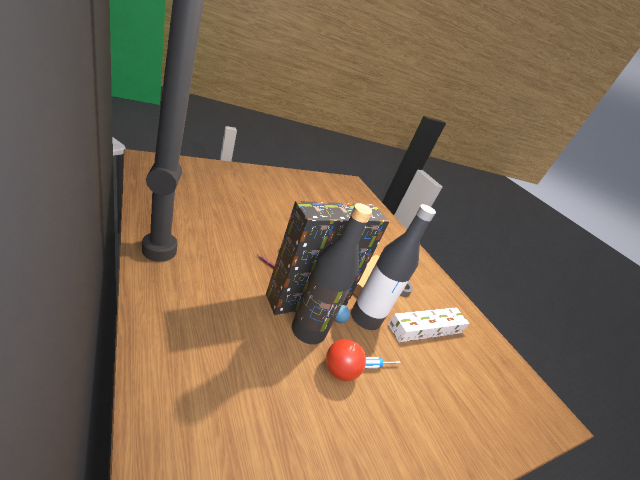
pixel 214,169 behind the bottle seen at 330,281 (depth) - 54.1cm
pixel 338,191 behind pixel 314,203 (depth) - 66.1cm
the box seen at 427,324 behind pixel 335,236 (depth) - 14.7cm
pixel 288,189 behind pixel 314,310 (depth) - 54.9cm
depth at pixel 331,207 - 64.5cm
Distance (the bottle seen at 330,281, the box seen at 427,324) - 32.1cm
